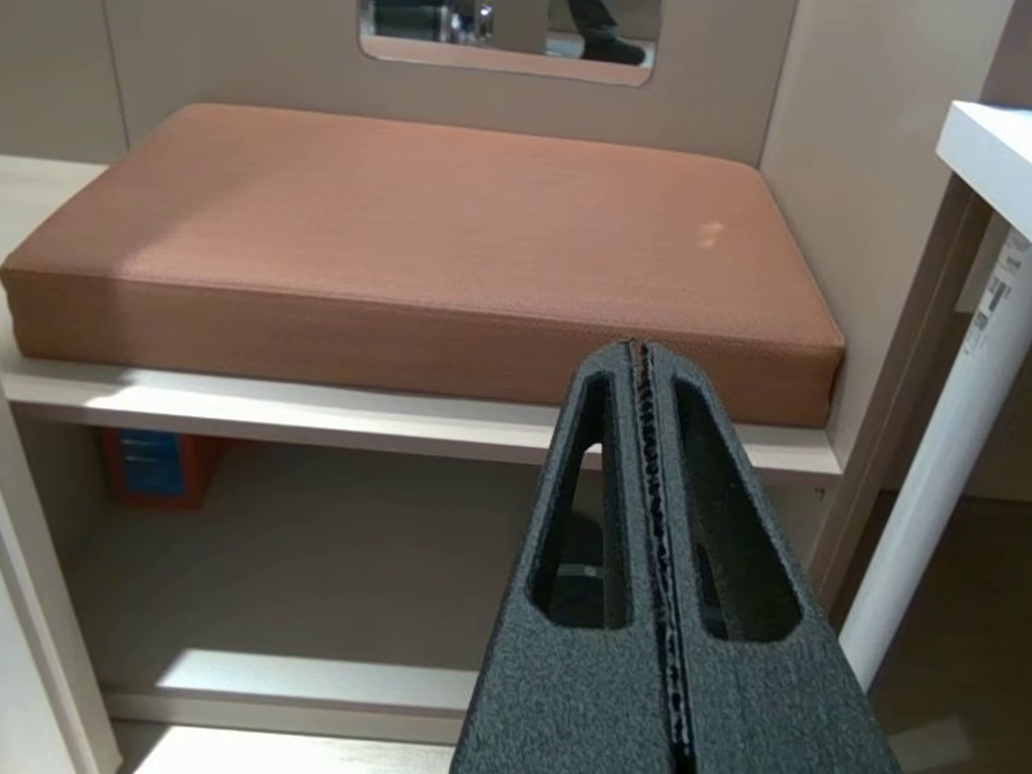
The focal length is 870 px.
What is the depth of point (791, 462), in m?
0.70
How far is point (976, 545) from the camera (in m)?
1.23
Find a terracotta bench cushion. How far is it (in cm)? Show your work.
Position in the image: (416, 237)
Opposite edges: (44, 223), (822, 295)
Span in pixels = √((822 − 44)² + (295 − 223)²) = 781 px
Actual span ≈ 65.6 cm
Depth = focal length × actual span / span in pixels = 870 × 65.6 / 781 = 73.1 cm
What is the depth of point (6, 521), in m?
0.63
